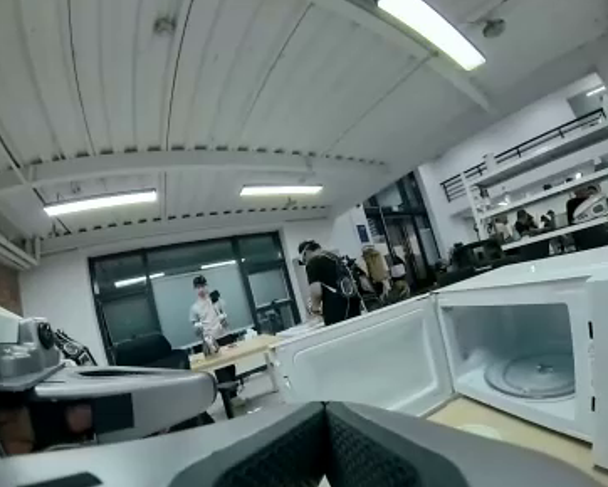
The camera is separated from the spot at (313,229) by 17 feet.
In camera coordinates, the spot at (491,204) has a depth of 9 feet.
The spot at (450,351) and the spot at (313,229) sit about 16 feet from each other.
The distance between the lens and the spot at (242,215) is 16 feet.
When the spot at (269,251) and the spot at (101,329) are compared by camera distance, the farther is the spot at (269,251).
